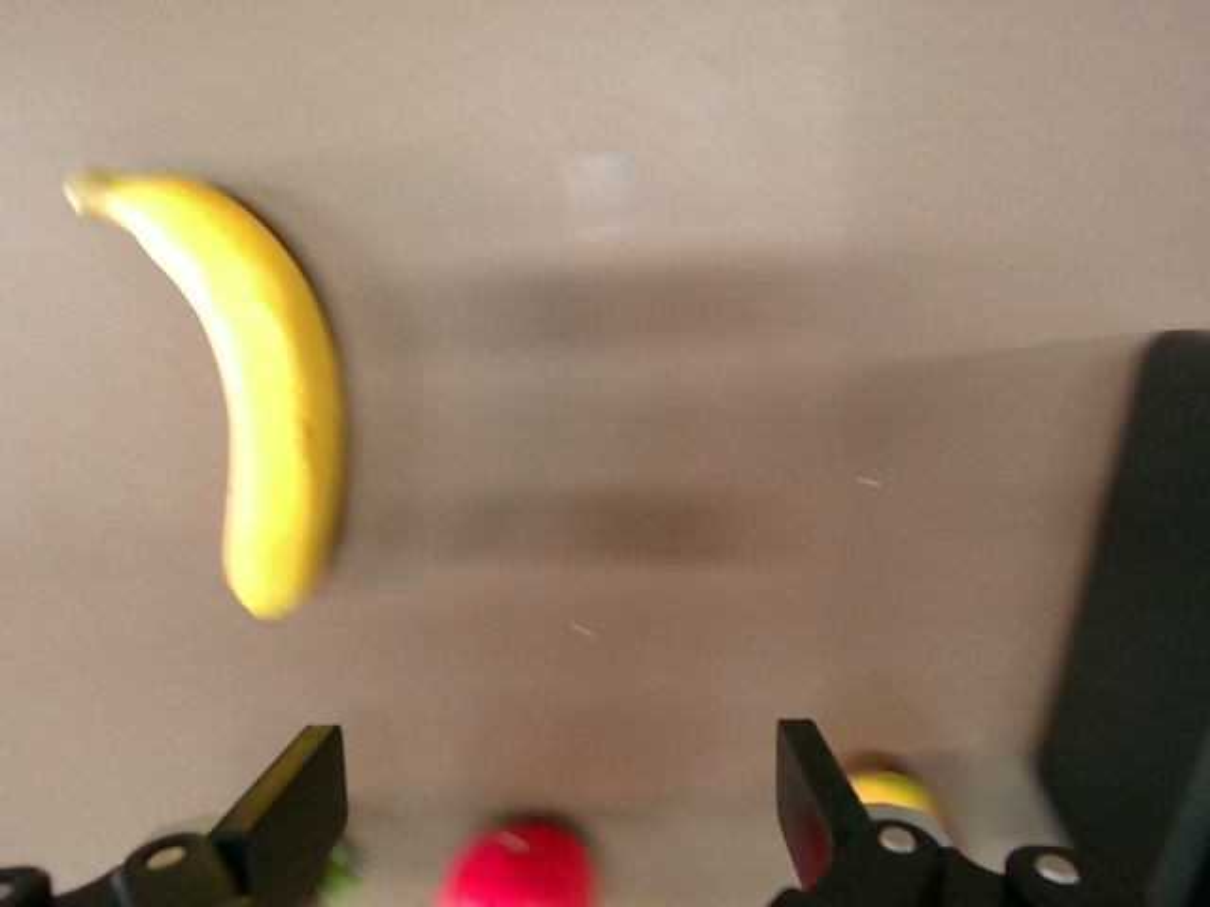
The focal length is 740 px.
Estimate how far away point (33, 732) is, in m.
0.394
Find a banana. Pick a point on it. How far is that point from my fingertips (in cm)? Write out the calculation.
Where the fingertips would meet: at (564, 738), depth ≈ 16.4 cm
Banana: at (241, 282), depth ≈ 26.8 cm
Ahead = object depth − fingertip depth = 26.8 − 16.4 = 10.4 cm
Right of the fingertips ≈ -12.6 cm
Down from the fingertips ≈ -12.8 cm
Distance = √(ahead² + right² + down²) = √(10.4² + (-12.6)² + (-12.8)²) = 20.8 cm
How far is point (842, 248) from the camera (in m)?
0.275
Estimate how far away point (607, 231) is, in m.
0.280
